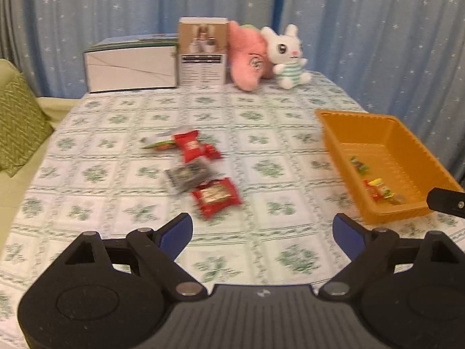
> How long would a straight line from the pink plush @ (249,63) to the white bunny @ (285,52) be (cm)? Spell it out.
Ten centimetres
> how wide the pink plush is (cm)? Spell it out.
Eleven centimetres
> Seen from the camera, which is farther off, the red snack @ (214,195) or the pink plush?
The pink plush
